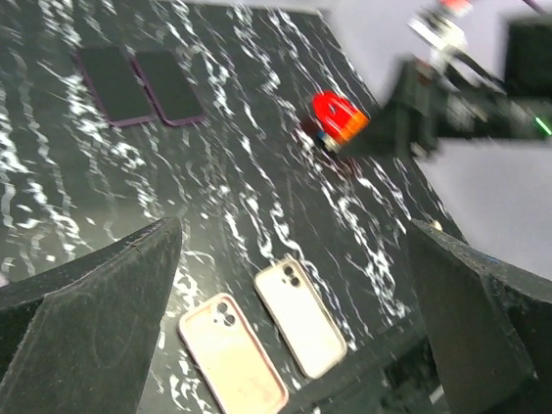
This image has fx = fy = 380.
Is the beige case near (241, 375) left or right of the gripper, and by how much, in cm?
left by 6.6

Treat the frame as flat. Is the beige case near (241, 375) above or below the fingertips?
below

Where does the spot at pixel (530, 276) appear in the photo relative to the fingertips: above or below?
below

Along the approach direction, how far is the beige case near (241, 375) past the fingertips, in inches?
1.3

